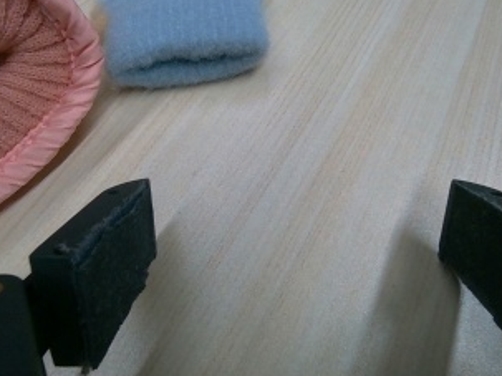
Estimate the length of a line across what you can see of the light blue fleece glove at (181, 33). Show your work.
Physical size ≈ 5.6 cm
Endpoints: (106, 33), (265, 33)
Apparent size = 265 - 106 = 159 px
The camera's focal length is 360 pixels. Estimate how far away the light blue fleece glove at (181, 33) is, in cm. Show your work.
Distance = focal length × physical size / apparent size = 360 × 5.6 / 159 = 12.7 cm
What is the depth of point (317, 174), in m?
0.12
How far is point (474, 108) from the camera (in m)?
0.13
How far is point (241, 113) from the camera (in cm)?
12.6
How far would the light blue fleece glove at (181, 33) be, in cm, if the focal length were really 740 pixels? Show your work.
Distance = focal length × physical size / apparent size = 740 × 5.6 / 159 = 26.1 cm
